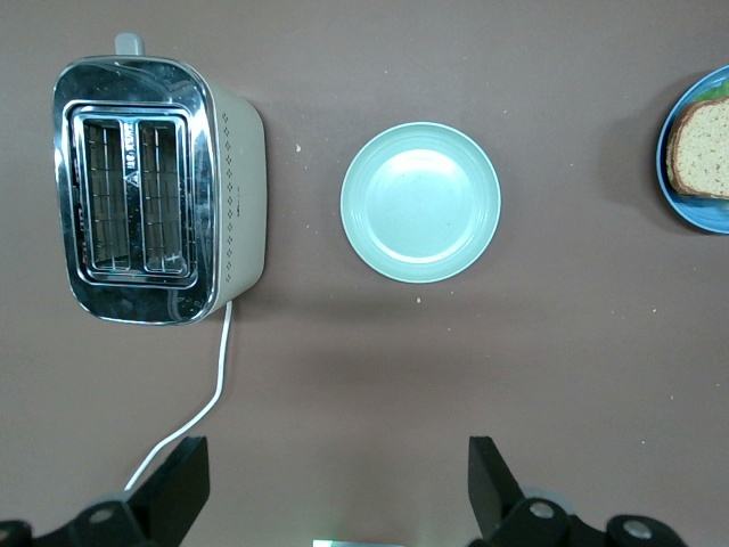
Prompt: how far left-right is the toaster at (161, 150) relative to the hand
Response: 0.193 metres left

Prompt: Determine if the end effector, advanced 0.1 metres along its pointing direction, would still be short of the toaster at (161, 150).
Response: Yes

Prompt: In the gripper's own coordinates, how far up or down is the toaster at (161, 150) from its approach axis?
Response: 0.163 metres up

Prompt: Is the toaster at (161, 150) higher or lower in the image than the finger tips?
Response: Higher

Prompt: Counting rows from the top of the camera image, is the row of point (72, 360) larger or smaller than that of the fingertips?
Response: Smaller

